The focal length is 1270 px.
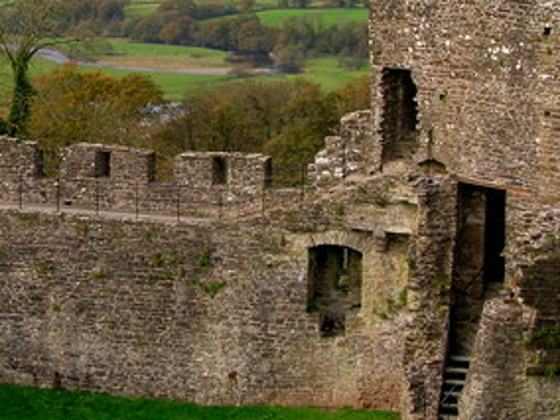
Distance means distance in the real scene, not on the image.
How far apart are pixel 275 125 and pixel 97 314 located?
2235cm

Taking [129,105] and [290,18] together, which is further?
[290,18]

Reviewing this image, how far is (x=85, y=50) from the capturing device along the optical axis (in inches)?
1535

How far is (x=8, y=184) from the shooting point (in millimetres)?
17065

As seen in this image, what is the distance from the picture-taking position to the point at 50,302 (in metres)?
16.6

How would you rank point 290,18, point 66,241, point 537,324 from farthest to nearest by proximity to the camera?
point 290,18, point 66,241, point 537,324

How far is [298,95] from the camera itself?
39436 millimetres

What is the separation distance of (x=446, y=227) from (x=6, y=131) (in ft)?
61.2

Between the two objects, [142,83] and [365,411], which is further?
[142,83]

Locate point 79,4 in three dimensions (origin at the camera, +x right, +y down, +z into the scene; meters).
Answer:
(-7.45, -7.63, 46.74)

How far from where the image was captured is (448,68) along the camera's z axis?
15.2m

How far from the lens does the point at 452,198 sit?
49.3 feet

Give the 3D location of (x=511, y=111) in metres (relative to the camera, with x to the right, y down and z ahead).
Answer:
(2.62, -1.12, 14.53)

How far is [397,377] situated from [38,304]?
4.74 m

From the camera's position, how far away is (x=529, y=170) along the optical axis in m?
14.5

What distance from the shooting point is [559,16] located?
14.0 metres

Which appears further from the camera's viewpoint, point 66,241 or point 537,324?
point 66,241

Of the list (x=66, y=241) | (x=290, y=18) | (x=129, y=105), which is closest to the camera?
(x=66, y=241)

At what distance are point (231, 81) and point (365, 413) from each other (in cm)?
3201

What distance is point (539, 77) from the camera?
1423cm

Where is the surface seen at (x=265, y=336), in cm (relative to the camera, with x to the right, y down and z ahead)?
(-19, 158, 1612)

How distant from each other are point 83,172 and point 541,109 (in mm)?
6132

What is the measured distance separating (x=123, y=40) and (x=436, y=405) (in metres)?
49.0
